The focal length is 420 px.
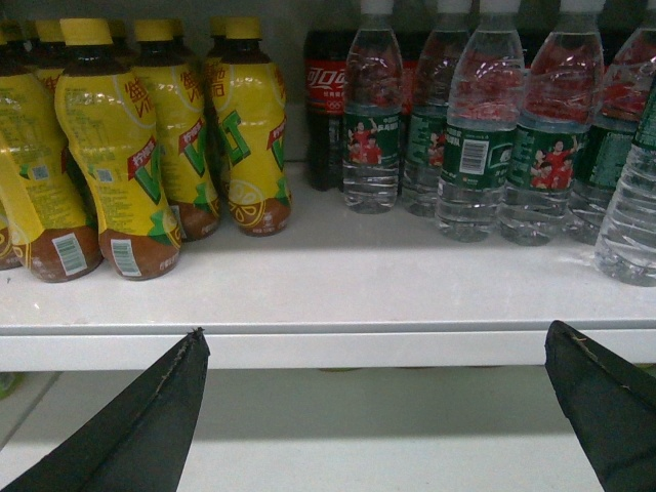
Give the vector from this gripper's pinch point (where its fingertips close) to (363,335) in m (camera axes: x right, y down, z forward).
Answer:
(0.011, 0.038, 0.220)

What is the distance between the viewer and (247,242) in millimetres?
435

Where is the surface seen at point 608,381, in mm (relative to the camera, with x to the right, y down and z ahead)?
(53, 24, 80)

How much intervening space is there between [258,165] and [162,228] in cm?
10.7

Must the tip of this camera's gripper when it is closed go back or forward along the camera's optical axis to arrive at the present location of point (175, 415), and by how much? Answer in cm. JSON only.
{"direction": "back", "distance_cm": 1.9}

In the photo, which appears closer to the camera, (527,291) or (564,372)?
(564,372)

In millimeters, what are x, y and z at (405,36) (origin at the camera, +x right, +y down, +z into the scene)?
(73, -238, 439)

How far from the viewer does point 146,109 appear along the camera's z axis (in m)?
0.316

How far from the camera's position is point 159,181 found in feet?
1.163

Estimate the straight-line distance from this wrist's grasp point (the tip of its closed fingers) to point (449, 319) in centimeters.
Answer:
24.3

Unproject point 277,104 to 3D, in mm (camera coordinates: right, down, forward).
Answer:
(-56, -142, 380)

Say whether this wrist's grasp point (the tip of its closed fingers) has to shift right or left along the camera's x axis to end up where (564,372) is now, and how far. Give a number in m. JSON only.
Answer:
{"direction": "right", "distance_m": 0.043}

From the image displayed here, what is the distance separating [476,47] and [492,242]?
0.189m

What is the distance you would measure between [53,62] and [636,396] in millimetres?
413

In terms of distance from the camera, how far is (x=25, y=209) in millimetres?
332

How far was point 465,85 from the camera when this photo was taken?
36.5 cm

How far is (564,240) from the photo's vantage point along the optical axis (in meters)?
0.435

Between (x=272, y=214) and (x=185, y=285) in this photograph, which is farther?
(x=272, y=214)

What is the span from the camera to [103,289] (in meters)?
0.361

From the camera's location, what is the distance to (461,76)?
365 millimetres

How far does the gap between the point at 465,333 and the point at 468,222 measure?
0.464 ft

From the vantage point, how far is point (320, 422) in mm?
541

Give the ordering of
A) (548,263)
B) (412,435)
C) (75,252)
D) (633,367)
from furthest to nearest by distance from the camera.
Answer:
(412,435)
(548,263)
(75,252)
(633,367)

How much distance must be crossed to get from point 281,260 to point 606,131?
32.6 centimetres

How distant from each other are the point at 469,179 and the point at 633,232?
143 millimetres

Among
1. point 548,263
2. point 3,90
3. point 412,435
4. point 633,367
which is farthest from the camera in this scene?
point 412,435

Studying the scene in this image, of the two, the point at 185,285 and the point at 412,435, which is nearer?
the point at 185,285
